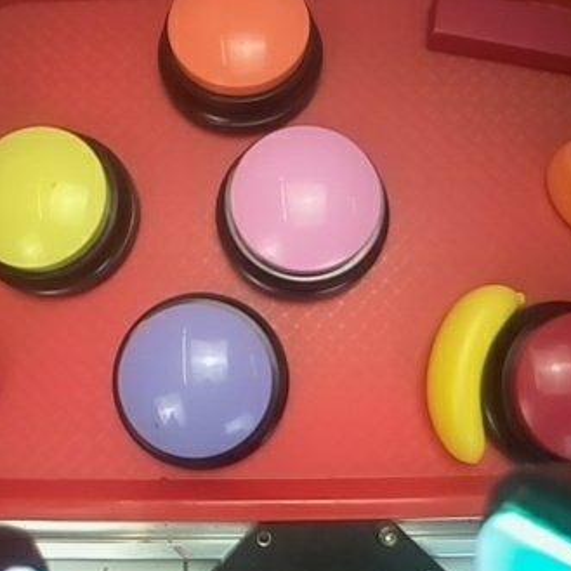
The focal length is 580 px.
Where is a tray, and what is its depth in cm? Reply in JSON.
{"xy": [443, 122], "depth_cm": 30.4}
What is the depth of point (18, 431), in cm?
28.7
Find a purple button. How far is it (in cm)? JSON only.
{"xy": [200, 379], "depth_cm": 25.3}
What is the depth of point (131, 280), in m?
0.293
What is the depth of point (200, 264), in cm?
29.4
